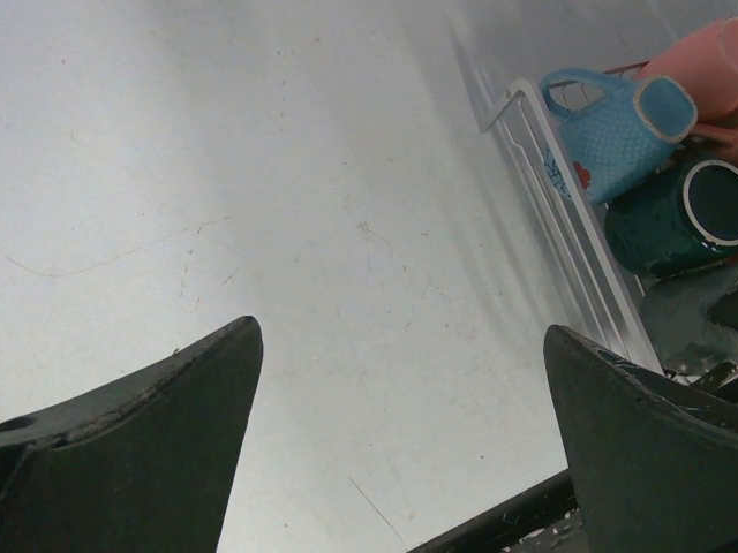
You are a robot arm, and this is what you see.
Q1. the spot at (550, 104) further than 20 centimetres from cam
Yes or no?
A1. yes

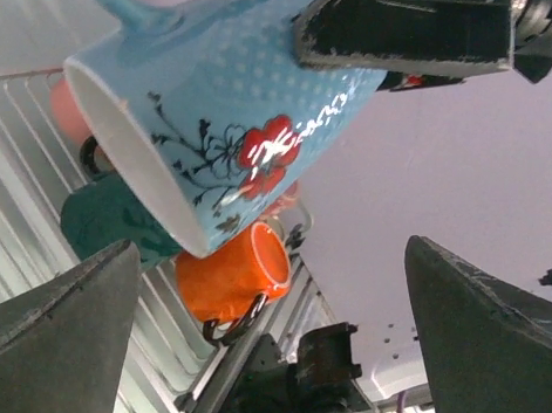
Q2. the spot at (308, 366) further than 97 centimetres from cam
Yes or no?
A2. no

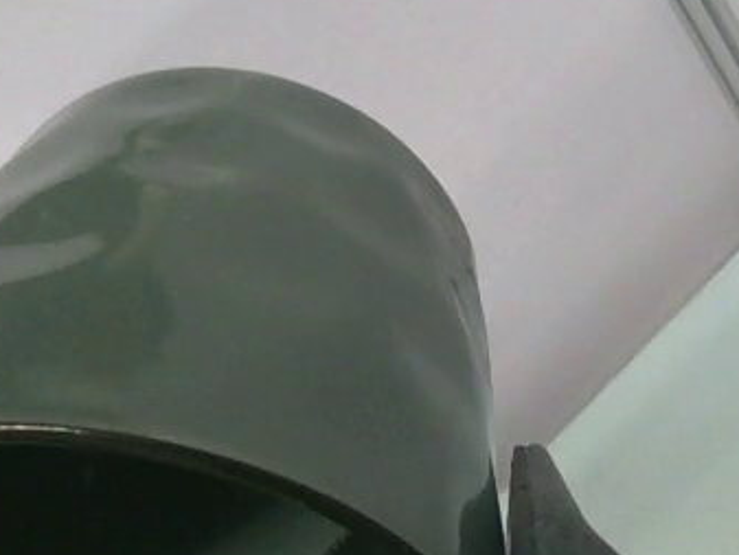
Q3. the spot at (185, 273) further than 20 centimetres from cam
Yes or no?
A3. no

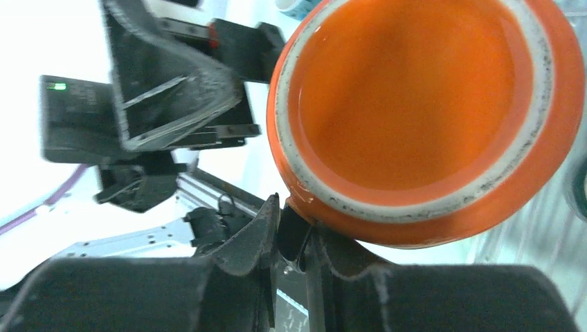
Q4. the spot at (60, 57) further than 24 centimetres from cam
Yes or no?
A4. yes

